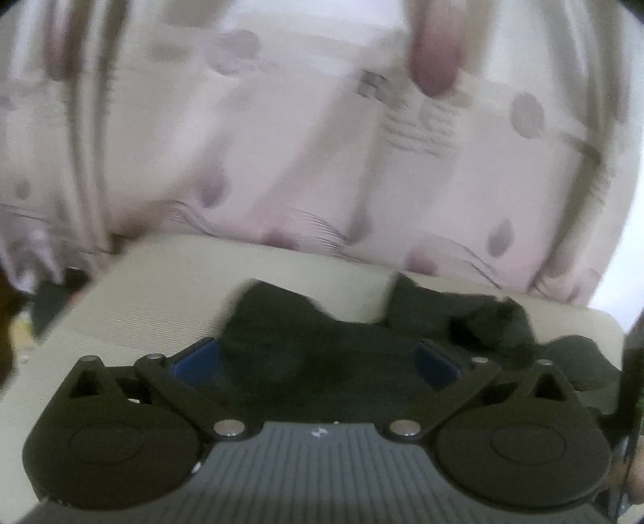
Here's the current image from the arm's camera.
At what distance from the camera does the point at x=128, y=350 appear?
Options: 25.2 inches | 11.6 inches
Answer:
11.6 inches
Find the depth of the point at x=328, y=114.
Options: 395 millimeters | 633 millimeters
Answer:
395 millimeters
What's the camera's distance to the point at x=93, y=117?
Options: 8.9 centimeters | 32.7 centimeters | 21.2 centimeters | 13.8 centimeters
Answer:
32.7 centimeters
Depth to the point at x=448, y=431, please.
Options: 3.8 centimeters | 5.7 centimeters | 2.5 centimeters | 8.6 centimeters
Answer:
5.7 centimeters
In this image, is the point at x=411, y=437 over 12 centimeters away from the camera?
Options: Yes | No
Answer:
No
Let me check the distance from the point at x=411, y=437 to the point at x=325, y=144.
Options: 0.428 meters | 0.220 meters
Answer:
0.428 meters
